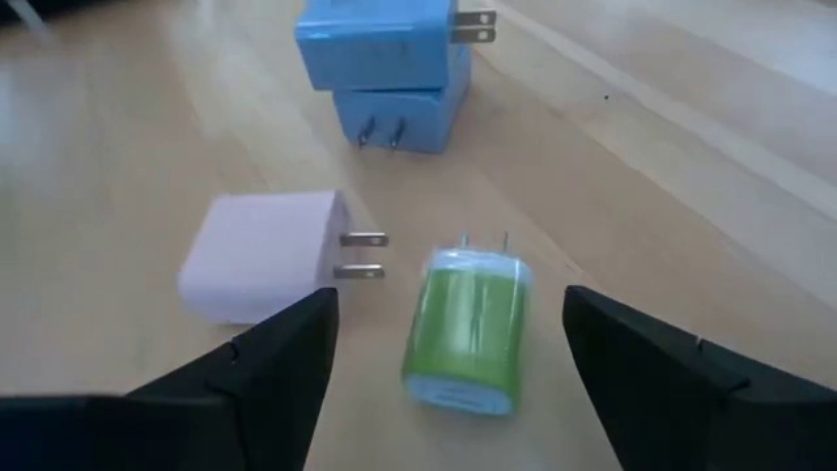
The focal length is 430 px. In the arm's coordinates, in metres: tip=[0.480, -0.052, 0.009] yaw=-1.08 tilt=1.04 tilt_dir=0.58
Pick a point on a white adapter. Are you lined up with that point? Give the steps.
White adapter: pixel (268, 254)
Where the gripper would land if it went straight down: (459, 306)
Offset right in the image ~ -0.054 m
Offset up in the image ~ 0.020 m
Image right, in the arm's axes = (cos(yaw), sin(yaw)) = (cos(-1.08), sin(-1.08)) = (0.471, -0.882)
Image up, in the arm's axes = (-sin(yaw), cos(yaw)) = (0.882, 0.471)
Move = offset right * image right + offset up * image up = -0.054 * (0.471, -0.882) + 0.020 * (0.882, 0.471) = (-0.008, 0.057) m
Target = tip + move = (0.480, -0.052) + (-0.008, 0.057) = (0.472, 0.005) m
Distance to move = sqrt((-0.008)**2 + 0.057**2) = 0.058 m
Lined up (within 0.02 m)? 0.058 >= 0.02, so no
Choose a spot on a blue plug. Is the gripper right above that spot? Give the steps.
Blue plug: pixel (379, 45)
Where the gripper would land if it went straight down: (459, 306)
Offset right in the image ~ -0.020 m
Offset up in the image ~ 0.089 m
Image right, in the arm's axes = (cos(yaw), sin(yaw)) = (cos(-1.08), sin(-1.08)) = (0.471, -0.882)
Image up, in the arm's axes = (-sin(yaw), cos(yaw)) = (0.882, 0.471)
Move = offset right * image right + offset up * image up = -0.020 * (0.471, -0.882) + 0.089 * (0.882, 0.471) = (0.069, 0.060) m
Target = tip + move = (0.480, -0.052) + (0.069, 0.060) = (0.549, 0.008) m
Distance to move = sqrt(0.069**2 + 0.060**2) = 0.091 m
Lined up (within 0.02 m)? 0.091 >= 0.02, so no
